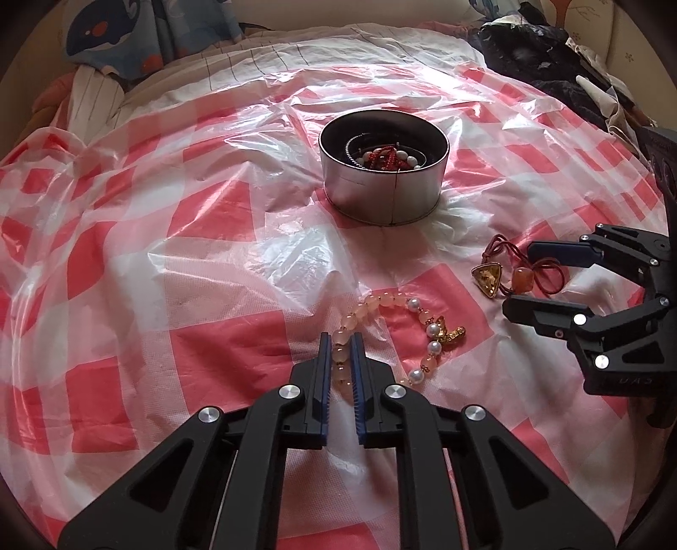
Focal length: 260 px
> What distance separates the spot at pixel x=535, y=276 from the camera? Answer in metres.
Around 0.149 metres.
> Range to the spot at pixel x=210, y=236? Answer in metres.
Around 0.139 metres.
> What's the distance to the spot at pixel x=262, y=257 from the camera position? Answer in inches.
Around 5.7 inches.
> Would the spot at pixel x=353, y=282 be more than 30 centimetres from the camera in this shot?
No.
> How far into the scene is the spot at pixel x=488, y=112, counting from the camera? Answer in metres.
Around 0.268 metres.
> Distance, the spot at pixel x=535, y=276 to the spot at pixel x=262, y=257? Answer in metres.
Around 0.187 metres.
